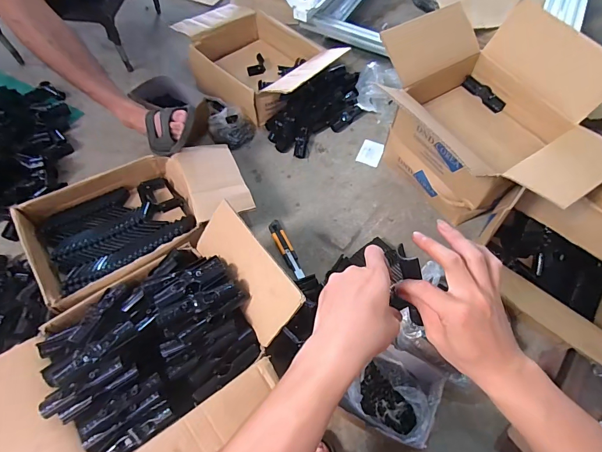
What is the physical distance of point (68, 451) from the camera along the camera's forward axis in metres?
0.573

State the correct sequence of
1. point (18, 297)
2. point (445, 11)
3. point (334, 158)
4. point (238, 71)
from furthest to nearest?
point (238, 71)
point (334, 158)
point (445, 11)
point (18, 297)

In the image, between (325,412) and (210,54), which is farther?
(210,54)

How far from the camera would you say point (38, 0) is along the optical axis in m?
0.858

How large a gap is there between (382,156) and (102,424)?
0.899 metres

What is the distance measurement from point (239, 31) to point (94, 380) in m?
1.098

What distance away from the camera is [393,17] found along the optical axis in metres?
1.489

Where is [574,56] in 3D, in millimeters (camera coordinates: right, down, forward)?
(596, -368, 779)

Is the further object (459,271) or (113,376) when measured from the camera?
(113,376)

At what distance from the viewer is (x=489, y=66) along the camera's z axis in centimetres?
93.1

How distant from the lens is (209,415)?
617 millimetres

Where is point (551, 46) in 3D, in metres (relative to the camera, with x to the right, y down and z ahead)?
(0.565, -0.404, 0.811)

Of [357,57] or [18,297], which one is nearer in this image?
[18,297]

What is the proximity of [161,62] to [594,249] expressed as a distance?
141.8 cm

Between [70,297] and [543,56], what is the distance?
1148 mm

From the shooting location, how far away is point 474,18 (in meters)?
1.214

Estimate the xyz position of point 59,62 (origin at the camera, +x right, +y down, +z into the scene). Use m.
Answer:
(-0.558, -0.378, 0.897)

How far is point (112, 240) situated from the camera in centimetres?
87.1

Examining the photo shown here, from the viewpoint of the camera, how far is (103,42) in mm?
1370

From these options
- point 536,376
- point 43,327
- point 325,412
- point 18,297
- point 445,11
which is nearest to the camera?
point 325,412

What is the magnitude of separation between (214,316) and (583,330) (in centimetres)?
67.1

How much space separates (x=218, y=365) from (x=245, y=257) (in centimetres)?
19.8

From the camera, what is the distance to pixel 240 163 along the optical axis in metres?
1.095
